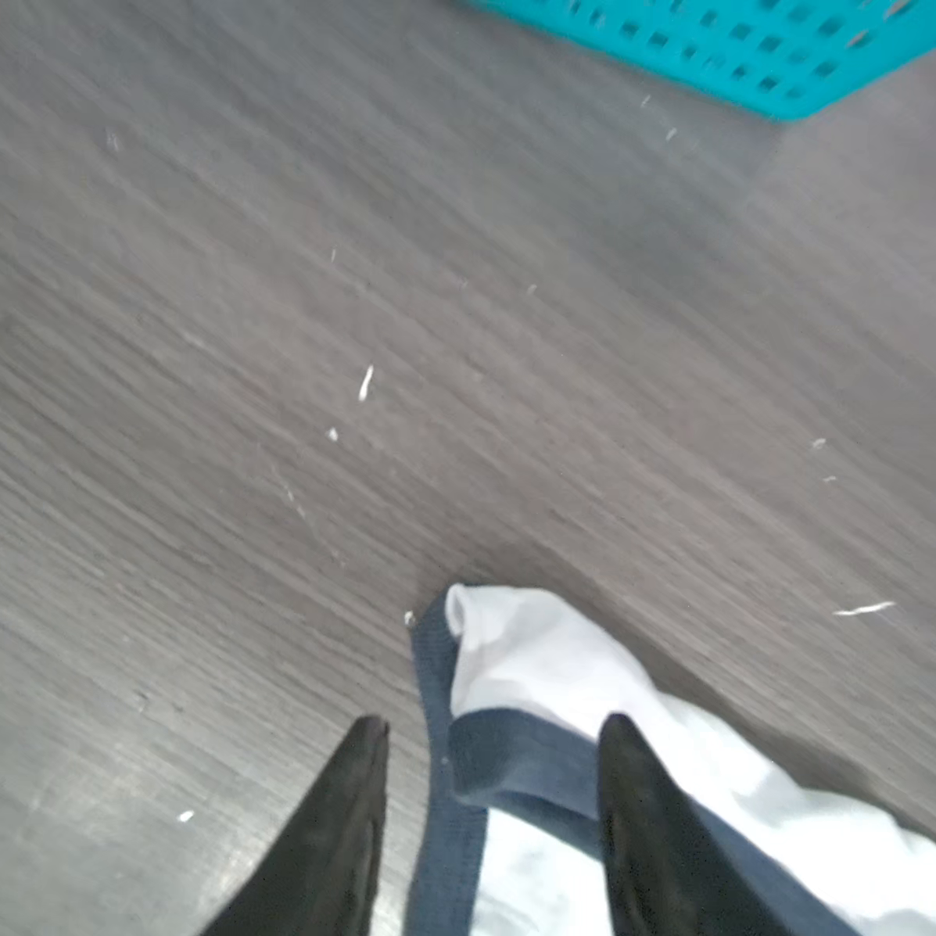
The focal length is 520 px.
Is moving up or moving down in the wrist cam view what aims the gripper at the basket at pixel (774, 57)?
Up.
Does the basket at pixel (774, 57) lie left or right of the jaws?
Right.
